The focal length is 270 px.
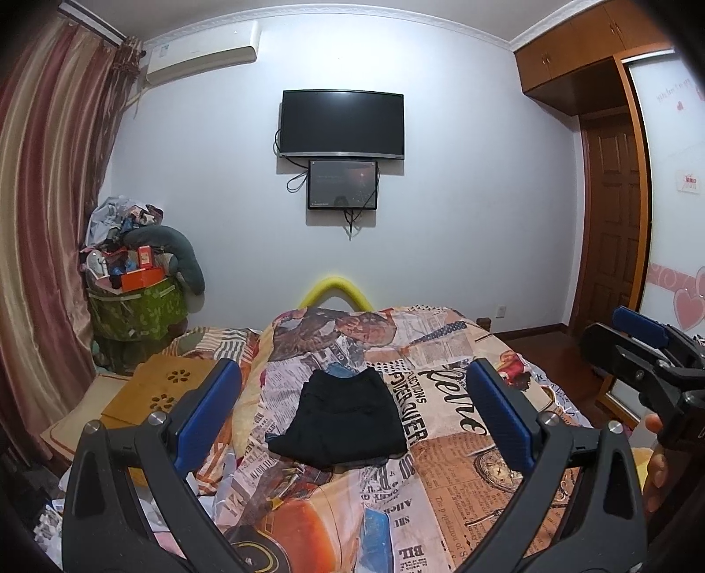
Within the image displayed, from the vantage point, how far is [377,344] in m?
0.831

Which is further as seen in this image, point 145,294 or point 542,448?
point 145,294

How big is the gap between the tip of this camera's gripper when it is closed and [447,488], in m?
0.343

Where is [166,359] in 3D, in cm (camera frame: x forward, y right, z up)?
(73.1, -63.2, -25.7)

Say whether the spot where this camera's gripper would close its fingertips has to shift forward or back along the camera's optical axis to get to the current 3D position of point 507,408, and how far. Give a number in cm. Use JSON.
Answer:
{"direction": "back", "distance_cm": 4.1}

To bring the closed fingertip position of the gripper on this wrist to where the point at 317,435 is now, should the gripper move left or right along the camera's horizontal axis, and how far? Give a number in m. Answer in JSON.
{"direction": "left", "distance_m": 0.069}

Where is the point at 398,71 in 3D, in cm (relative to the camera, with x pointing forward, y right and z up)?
(134.0, 28.9, 137.3)

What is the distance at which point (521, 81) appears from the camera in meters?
1.380

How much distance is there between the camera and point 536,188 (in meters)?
1.647

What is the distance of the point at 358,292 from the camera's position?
167.9cm

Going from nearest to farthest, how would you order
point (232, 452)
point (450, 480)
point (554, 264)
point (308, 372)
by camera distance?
1. point (450, 480)
2. point (232, 452)
3. point (308, 372)
4. point (554, 264)

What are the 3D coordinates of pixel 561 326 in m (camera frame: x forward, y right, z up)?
(1.979, 1.956, -0.404)

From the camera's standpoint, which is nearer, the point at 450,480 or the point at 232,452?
the point at 450,480

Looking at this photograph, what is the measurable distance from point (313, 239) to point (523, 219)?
5.008 ft

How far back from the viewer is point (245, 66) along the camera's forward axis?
48.21 inches

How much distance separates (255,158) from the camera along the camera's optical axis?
4.630ft

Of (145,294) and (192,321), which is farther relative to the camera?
(192,321)

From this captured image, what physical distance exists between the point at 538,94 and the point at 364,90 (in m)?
1.394

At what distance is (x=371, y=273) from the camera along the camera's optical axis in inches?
65.77

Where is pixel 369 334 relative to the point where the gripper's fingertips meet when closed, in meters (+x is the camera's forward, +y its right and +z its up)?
(0.733, 0.052, -0.129)

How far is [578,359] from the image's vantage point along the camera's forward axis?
1.488 m

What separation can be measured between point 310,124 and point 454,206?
101.9cm

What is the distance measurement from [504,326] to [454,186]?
1168 millimetres

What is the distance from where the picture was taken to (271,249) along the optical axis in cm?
155.9

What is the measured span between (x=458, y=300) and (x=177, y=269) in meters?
1.845

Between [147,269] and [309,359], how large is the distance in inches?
41.94

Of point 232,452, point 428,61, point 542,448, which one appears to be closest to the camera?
point 542,448
